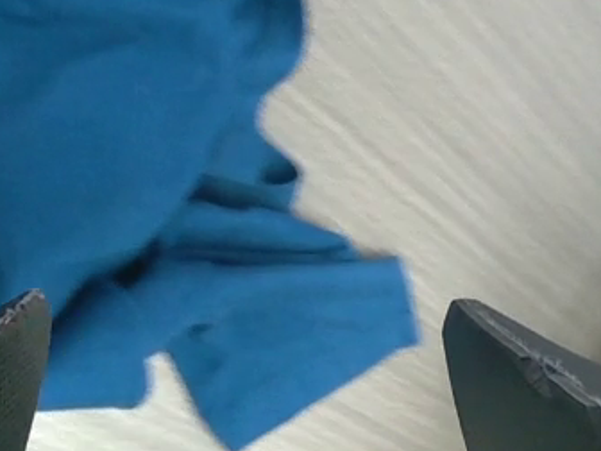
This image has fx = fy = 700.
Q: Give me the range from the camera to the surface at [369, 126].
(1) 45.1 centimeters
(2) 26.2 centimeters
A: (1) 45.1 centimeters
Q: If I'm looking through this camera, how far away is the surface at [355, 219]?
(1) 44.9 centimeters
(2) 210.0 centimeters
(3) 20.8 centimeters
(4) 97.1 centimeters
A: (1) 44.9 centimeters
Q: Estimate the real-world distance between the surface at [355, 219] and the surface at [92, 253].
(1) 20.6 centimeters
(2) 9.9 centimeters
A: (1) 20.6 centimeters
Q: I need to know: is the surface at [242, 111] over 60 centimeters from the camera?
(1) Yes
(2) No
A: (2) No
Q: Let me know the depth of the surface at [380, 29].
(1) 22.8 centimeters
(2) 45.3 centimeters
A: (2) 45.3 centimeters
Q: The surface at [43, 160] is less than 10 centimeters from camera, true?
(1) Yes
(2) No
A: (2) No
